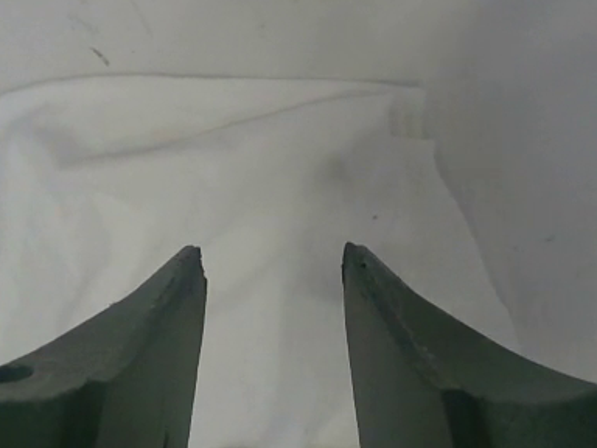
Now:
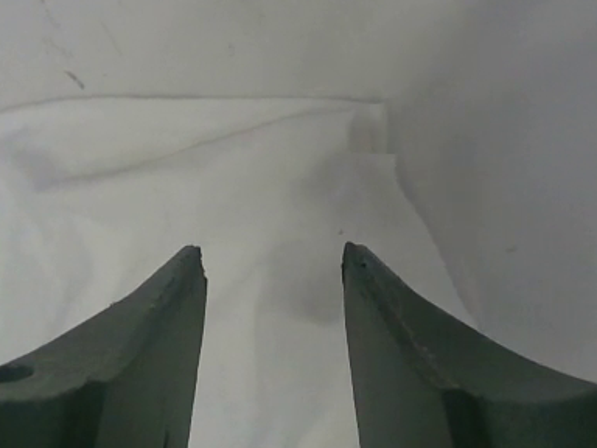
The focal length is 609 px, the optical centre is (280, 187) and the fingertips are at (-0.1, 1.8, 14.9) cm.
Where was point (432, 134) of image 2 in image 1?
[472, 120]
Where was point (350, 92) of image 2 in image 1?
[383, 76]
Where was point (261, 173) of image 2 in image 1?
[293, 156]
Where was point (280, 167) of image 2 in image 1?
[313, 150]
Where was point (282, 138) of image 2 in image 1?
[316, 120]
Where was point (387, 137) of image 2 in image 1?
[424, 122]
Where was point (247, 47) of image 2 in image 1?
[281, 27]
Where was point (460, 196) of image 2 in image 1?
[498, 184]
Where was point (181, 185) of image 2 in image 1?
[209, 167]
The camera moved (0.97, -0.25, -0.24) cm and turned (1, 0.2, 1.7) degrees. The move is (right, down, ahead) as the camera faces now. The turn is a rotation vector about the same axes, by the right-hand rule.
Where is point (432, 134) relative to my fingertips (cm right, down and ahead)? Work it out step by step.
Match in image 1: (472, 120)
Lens distortion: small
Corrected for the turn = (472, 120) rotated by (-1, -0.2, -1.7) degrees = (467, 125)
Shift in x = 467 - 432 = 35 px
Pixels from centre = 467 - 280 = 187 px
Depth = (focal length · move right - pixels from centre · move ahead) / shift = (609 · 0.97 - 187 · (-0.24)) / 35 = (590.73 - (-44.88)) / 35 = 635.61 / 35 = 18.2 cm
Right of the camera = (x - centre x) · depth / focal length = (432 - 280) · 18.2 / 609 = 4.5 cm
Down from the camera = (y - centre y) · depth / focal length = (134 - 187) · 18.2 / 609 = -1.6 cm
Offset = (right, down, depth) - fingertips = (4.5, -1.6, 18.2) - (-0.1, 1.8, 14.9) = (4.6, -3.4, 3.3) cm
Between the fingers? no
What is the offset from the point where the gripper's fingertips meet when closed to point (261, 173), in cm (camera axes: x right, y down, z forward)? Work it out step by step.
Match in image 1: (293, 156)
Lens distortion: small
Corrected for the turn = (293, 156) rotated by (-1, -0.2, -1.7) degrees = (290, 166)
Shift in x = 290 - 261 = 29 px
Pixels from centre = 290 - 280 = 10 px
Depth = (focal length · move right - pixels from centre · move ahead) / shift = (609 · 0.97 - 10 · (-0.24)) / 29 = (590.73 - (-2.4)) / 29 = 593.13 / 29 = 20.5 cm
Right of the camera = (x - centre x) · depth / focal length = (261 - 280) · 20.5 / 609 = -0.6 cm
Down from the camera = (y - centre y) · depth / focal length = (173 - 187) · 20.5 / 609 = -0.5 cm
Offset = (right, down, depth) - fingertips = (-0.6, -0.5, 20.5) - (-0.1, 1.8, 14.9) = (-0.5, -2.3, 5.6) cm
Between the fingers? no
